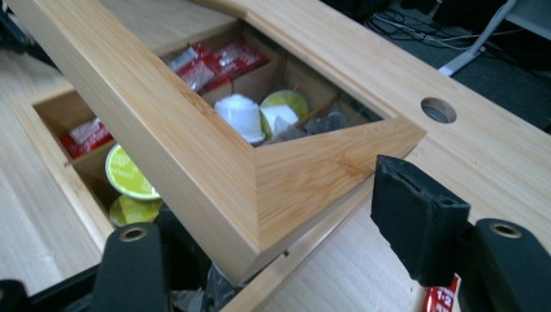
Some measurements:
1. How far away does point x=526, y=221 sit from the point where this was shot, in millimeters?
Somewhere near 294 millimeters.
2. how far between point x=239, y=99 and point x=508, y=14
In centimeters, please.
approx 184.5 centimeters
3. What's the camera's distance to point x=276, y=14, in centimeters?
47.0 centimeters or so.
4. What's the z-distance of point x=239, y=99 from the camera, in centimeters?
Looks like 24.2 centimeters.
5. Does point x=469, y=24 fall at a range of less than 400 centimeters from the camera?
yes
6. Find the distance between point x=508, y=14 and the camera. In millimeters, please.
1441 millimeters from the camera.
